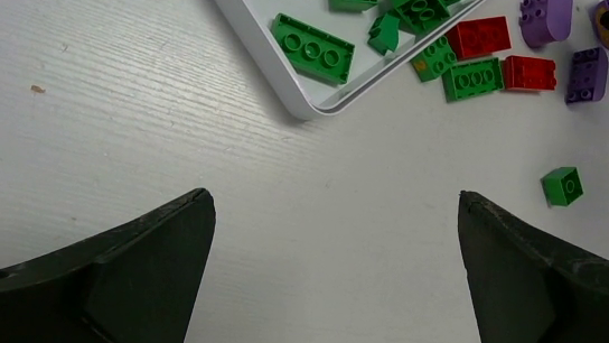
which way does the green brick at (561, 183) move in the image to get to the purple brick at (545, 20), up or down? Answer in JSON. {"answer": "up"}
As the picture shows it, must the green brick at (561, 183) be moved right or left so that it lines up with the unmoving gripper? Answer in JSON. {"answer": "left"}
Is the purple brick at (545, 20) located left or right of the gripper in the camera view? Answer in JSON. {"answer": "right"}
